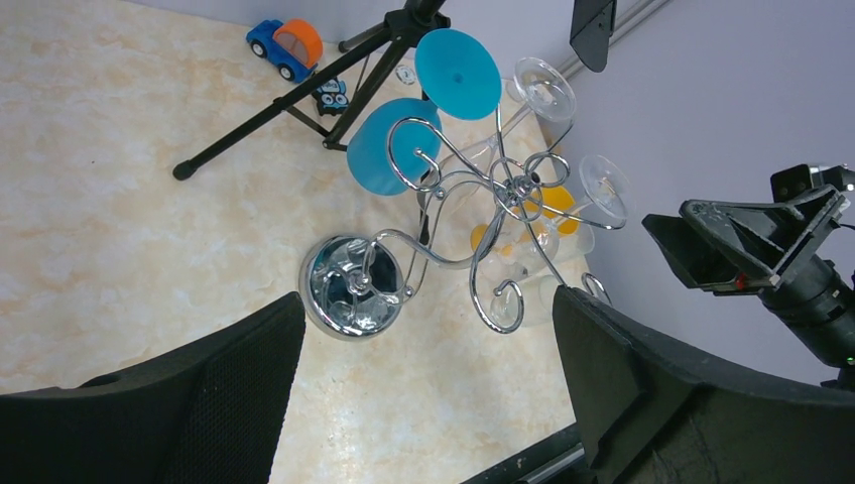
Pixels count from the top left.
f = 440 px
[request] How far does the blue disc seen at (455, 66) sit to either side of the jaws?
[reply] 1.5 cm to the right
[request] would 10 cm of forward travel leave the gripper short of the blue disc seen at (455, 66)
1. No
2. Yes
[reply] 2.
